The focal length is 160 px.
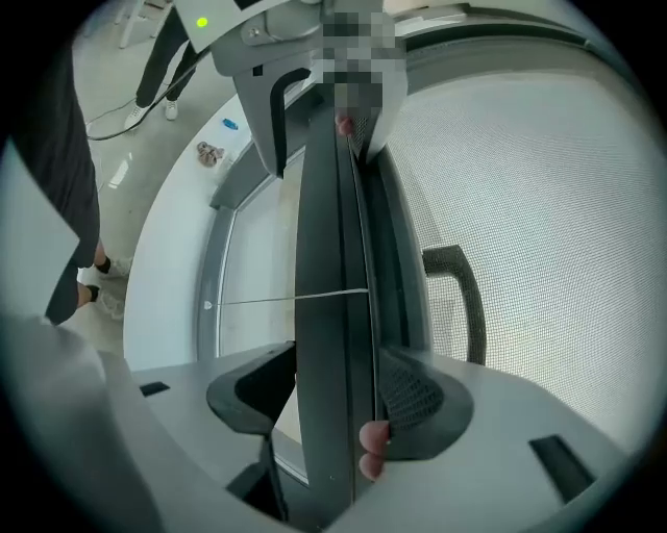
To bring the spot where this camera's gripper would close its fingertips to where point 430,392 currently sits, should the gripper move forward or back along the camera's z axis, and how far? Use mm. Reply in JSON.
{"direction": "back", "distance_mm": 64}

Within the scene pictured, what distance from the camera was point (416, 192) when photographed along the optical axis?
15.5 cm

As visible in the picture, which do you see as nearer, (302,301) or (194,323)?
(302,301)

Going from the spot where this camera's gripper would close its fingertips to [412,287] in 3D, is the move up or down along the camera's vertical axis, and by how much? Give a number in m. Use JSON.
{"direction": "up", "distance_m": 0.040}

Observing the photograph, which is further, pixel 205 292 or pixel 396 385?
pixel 205 292

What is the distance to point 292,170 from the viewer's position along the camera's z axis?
1.389 feet

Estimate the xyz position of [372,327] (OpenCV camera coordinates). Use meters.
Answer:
(0.023, 0.040, 0.098)

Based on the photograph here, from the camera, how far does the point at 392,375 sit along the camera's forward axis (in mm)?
71

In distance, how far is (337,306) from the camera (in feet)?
0.371

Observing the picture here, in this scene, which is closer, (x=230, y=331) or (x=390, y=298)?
(x=390, y=298)

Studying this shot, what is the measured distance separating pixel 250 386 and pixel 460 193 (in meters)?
0.253

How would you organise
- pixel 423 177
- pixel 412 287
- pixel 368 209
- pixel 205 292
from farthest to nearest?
pixel 205 292, pixel 423 177, pixel 368 209, pixel 412 287

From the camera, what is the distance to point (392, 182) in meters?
0.110

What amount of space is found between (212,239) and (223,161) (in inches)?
13.42

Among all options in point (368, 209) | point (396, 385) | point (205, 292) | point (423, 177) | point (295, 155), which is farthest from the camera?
point (205, 292)

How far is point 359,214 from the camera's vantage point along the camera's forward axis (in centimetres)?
11.6

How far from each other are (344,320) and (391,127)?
160mm

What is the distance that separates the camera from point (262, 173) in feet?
1.527

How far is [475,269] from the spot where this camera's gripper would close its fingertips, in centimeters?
16.0

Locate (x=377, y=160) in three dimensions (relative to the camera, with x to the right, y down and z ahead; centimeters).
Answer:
(3.5, -9.2, 11.9)

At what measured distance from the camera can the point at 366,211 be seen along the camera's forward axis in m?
0.116

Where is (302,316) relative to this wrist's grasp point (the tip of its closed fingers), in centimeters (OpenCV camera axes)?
(-2.2, -1.0, 2.3)

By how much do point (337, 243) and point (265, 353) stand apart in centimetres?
8.9

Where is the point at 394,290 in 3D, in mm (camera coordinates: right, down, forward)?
(37, 16, 99)

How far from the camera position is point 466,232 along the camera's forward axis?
0.146m

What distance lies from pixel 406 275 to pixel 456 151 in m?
0.221
